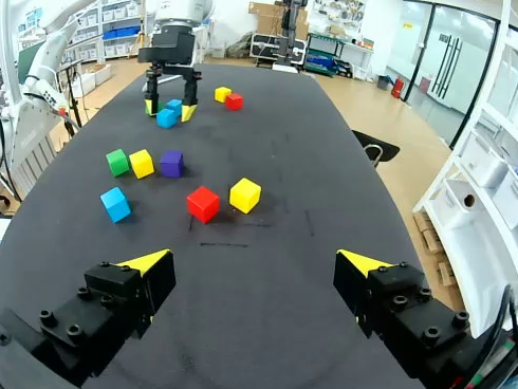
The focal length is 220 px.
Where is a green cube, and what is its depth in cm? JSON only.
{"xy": [118, 161], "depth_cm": 30.4}
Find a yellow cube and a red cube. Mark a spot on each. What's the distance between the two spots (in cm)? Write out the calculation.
Yellow cube: at (245, 193), depth ≈ 29.1 cm
Red cube: at (203, 201), depth ≈ 27.1 cm
Gap across the image ≈ 5.2 cm
Depth gap = 29.1 − 27.1 = 2.0 cm
Distance = √(gap across the image² + depth gap²) = √(5.2² + 2.0²) = 5.6 cm
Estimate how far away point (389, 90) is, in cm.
408.7
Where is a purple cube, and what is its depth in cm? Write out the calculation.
Location: (172, 159)
Edge pixels: (171, 150), (171, 177)
Apparent span = 177 − 150 = 27 px
Physical span ≈ 4.1 cm
Depth = focal length × physical span ÷ apparent span = 220 × 4.1 ÷ 27 = 33.4 cm
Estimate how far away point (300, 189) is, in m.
0.353
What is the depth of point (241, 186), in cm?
30.0
